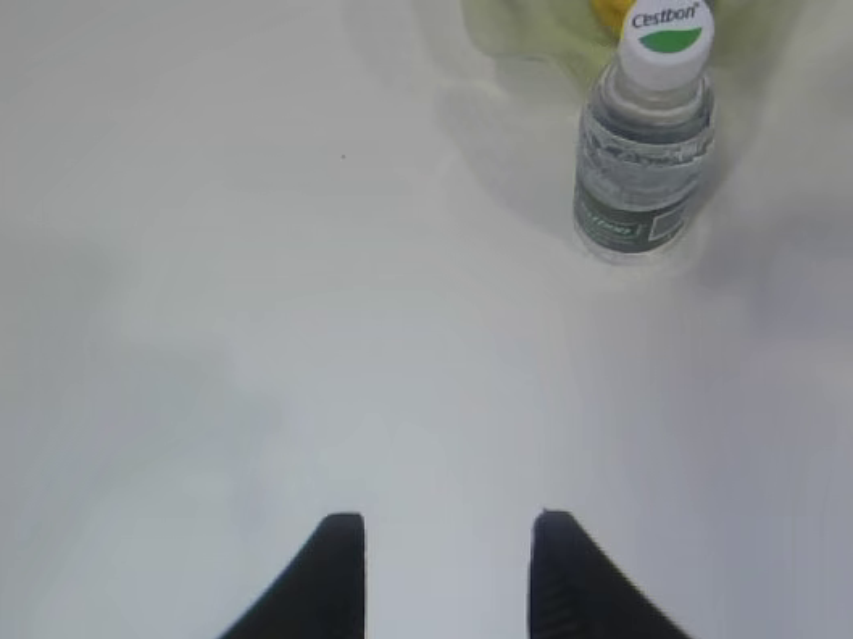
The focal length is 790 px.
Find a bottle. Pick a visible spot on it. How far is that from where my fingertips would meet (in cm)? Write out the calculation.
Where the fingertips would meet: pixel (445, 571), depth ~ 12.0 cm
Bottle: pixel (647, 116), depth ~ 31.2 cm
Forward = object depth - fingertip depth = 31.2 - 12.0 = 19.2 cm
Right of the fingertips ~ 8.3 cm
Down from the fingertips ~ -12.8 cm
Straight-line distance = sqrt(forward**2 + right**2 + down**2) = sqrt(19.2**2 + 8.3**2 + (-12.8)**2) = 24.5 cm
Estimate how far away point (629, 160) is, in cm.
33.6
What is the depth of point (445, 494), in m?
0.431
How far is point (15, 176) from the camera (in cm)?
52.7
